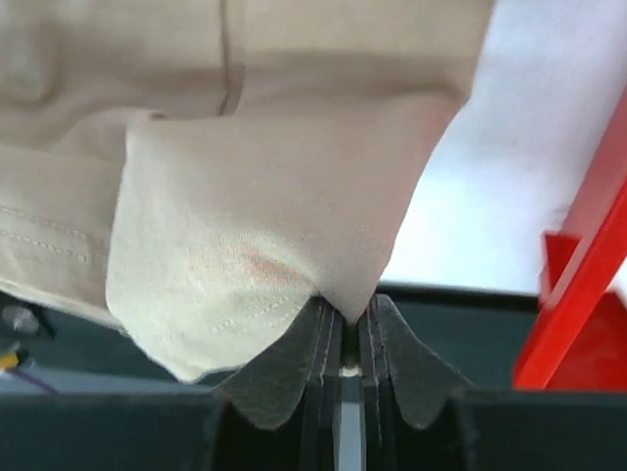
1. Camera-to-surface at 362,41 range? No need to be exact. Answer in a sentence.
From where the picture was taken, the surface at 362,41 is about 231 mm away.
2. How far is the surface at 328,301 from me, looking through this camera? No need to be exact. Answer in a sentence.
The surface at 328,301 has a depth from the camera of 132 mm.
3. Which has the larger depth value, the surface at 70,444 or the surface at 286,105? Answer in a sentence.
Comparing the surface at 70,444 with the surface at 286,105, the object at greater depth is the surface at 286,105.
